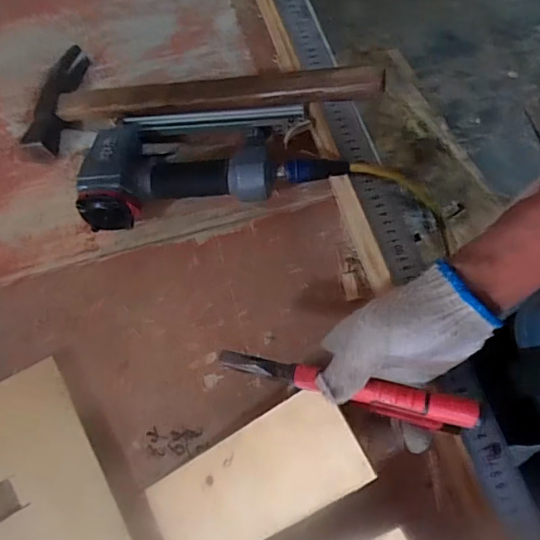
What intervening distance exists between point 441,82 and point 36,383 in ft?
5.00

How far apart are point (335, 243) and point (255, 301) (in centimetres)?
11.0

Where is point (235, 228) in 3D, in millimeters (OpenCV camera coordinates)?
(-38, -46, 528)

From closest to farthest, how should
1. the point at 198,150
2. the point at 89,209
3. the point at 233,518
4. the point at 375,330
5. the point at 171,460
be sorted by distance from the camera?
the point at 375,330 → the point at 233,518 → the point at 171,460 → the point at 89,209 → the point at 198,150

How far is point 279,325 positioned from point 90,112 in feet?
1.04

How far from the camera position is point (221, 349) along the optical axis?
1.572 ft

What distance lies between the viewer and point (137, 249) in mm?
520

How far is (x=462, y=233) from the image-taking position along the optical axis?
1248 millimetres

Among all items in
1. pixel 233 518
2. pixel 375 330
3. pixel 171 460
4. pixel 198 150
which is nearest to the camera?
pixel 375 330

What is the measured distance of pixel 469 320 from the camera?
0.33 meters

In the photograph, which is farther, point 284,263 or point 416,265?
point 284,263

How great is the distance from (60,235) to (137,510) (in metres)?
0.29

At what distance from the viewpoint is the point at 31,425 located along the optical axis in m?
0.44

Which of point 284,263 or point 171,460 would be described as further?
point 284,263

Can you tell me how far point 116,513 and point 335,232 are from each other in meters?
0.34

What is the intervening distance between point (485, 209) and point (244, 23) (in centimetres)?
93.6

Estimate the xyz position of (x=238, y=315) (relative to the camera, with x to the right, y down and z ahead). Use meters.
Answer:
(-0.032, 0.047, 0.493)

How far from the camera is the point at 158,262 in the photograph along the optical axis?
0.51 m

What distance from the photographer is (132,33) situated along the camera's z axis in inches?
24.78

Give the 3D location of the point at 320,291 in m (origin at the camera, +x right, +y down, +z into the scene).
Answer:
(0.052, 0.023, 0.502)

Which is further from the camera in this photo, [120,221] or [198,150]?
[198,150]

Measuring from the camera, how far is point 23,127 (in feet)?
1.90

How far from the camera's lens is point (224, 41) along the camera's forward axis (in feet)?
2.04
